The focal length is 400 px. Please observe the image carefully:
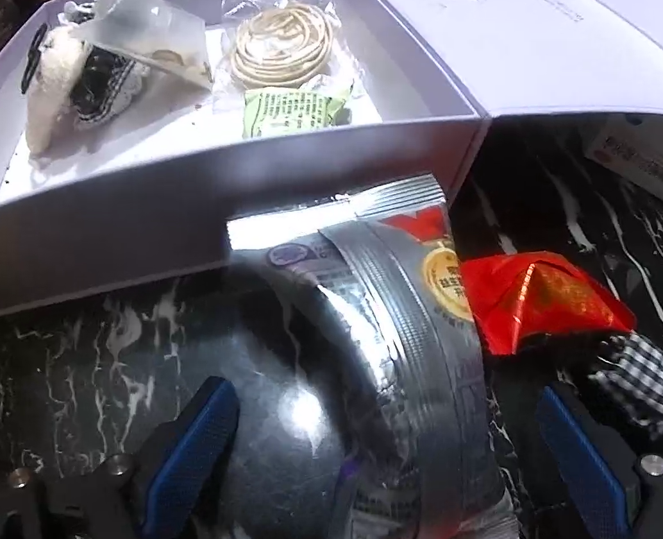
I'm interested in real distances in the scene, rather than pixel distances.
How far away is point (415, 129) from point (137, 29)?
152 mm

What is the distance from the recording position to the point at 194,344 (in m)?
0.13

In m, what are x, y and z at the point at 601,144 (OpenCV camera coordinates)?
(0.164, -0.079, 0.193)

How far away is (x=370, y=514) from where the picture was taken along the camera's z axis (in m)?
0.08

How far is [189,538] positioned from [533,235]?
186 millimetres

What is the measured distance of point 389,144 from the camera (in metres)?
0.12

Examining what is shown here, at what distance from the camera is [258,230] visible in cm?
11.0

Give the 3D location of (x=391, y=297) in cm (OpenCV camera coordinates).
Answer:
(1.4, 0.6, 8.9)

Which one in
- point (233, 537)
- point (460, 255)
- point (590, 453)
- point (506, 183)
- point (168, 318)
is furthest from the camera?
point (506, 183)

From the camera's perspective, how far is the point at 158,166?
97 millimetres

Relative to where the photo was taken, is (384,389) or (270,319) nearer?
(384,389)

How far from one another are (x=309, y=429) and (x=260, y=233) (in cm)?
6.2

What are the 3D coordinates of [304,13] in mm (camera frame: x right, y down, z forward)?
(-21, -159, 209)

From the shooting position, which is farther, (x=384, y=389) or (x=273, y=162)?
(x=273, y=162)

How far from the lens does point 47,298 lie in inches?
4.95

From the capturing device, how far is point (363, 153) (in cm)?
11.5

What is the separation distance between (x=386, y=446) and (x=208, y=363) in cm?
7.3

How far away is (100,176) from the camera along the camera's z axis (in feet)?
0.30

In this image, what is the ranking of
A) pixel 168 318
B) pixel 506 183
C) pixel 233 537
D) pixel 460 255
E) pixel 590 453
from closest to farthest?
pixel 590 453 → pixel 233 537 → pixel 168 318 → pixel 460 255 → pixel 506 183

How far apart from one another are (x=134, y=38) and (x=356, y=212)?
0.15m

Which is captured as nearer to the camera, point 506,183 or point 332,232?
point 332,232

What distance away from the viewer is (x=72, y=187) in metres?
0.09

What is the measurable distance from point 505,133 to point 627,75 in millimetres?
84
